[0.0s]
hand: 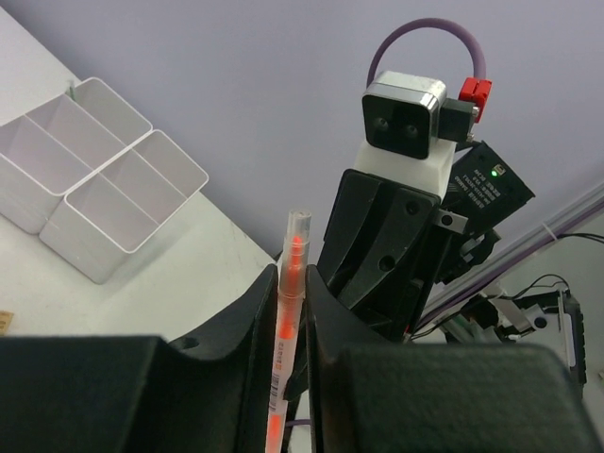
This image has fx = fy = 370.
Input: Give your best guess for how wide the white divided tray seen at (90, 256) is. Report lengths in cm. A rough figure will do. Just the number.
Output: 9
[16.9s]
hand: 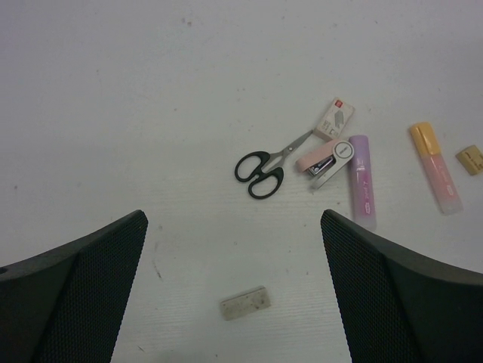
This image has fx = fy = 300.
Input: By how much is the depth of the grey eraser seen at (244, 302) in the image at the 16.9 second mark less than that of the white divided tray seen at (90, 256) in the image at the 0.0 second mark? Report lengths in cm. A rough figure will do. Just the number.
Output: 9
